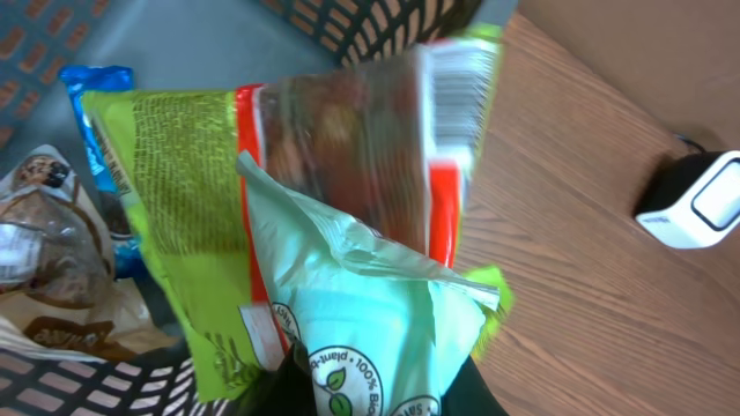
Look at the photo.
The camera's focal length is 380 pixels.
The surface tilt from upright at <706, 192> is 72 degrees.
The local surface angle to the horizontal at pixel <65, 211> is 69 degrees.
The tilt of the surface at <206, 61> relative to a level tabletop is 0 degrees.
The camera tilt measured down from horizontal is 76 degrees.
